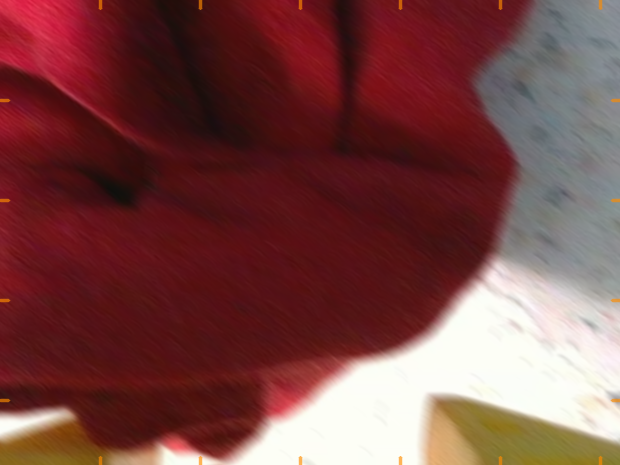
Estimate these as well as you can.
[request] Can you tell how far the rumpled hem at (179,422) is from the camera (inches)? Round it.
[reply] 3 inches.
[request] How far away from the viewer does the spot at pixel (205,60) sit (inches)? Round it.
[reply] 4 inches.
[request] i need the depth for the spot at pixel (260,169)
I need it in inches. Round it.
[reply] 3 inches.
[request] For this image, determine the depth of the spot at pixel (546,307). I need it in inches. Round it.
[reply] 5 inches.
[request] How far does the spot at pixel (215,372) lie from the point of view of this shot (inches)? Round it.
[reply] 3 inches.
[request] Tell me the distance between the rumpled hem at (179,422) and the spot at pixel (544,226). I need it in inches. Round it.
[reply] 3 inches.
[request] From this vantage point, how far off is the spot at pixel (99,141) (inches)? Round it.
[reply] 4 inches.
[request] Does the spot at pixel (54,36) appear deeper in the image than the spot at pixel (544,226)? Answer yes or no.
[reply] No.
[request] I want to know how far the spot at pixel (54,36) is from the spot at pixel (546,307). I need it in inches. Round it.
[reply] 4 inches.
